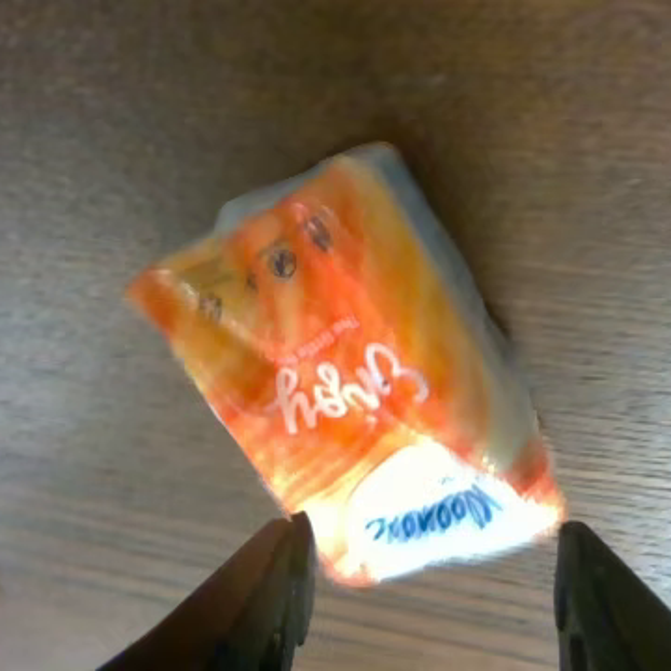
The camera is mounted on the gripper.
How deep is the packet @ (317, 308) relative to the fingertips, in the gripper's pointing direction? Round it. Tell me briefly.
Estimated 2 cm.
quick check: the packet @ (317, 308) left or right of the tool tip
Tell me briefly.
left
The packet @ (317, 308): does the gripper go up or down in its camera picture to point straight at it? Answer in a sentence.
It has to go up to point at the packet @ (317, 308).
